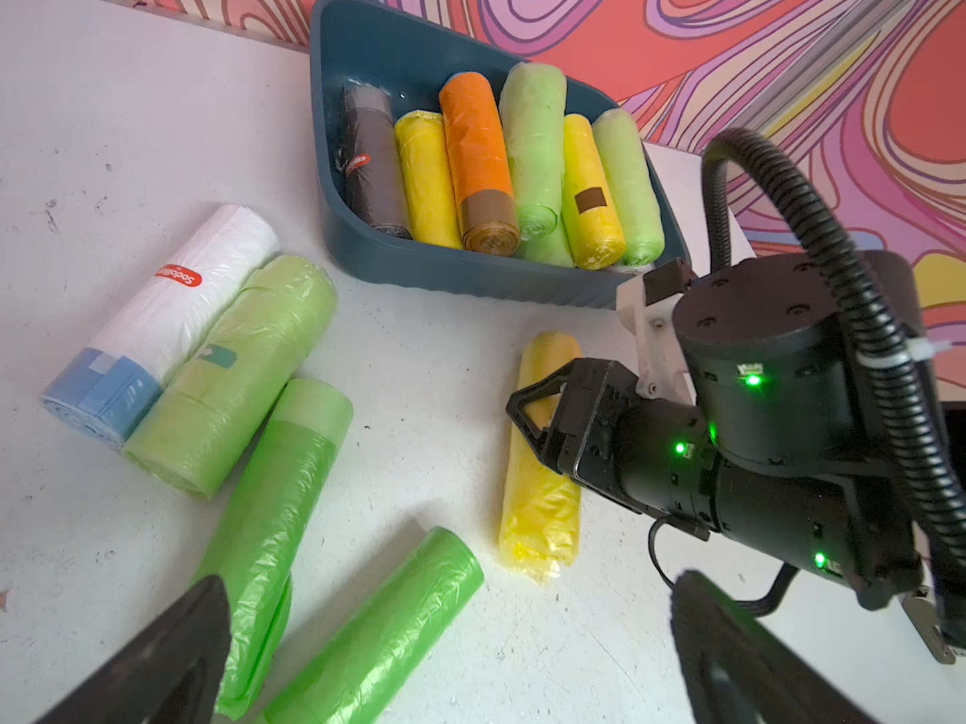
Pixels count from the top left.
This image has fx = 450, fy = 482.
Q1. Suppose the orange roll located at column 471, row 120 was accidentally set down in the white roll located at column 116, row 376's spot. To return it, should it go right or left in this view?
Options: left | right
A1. right

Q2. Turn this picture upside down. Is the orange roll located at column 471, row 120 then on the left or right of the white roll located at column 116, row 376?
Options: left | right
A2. left

